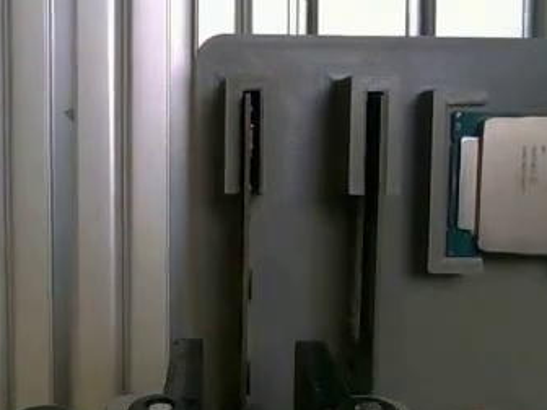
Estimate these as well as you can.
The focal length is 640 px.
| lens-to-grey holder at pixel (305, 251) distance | 21.3 cm |
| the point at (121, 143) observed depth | 21.1 cm |
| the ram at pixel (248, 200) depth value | 19.1 cm |
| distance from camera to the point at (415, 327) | 22.0 cm |
